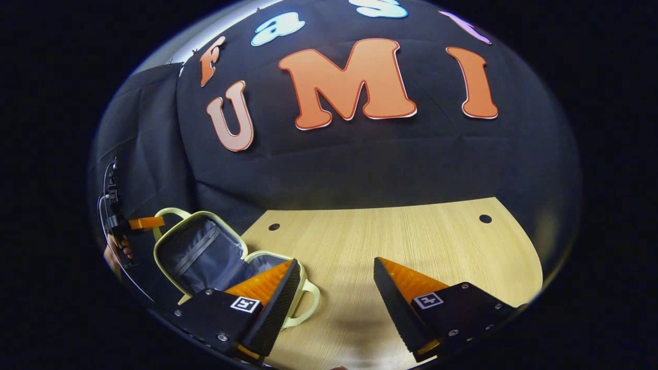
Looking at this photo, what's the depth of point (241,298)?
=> From the lens, point (241,298) is about 0.068 meters away.
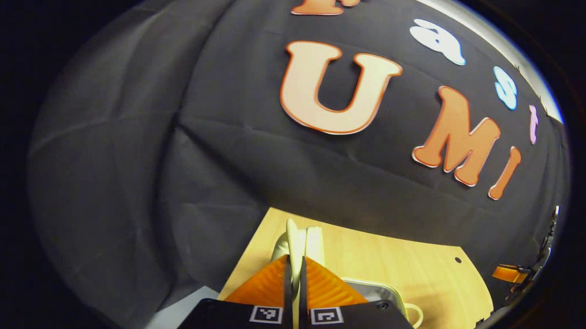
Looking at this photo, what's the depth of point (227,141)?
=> From the lens, point (227,141) is about 0.632 meters away.
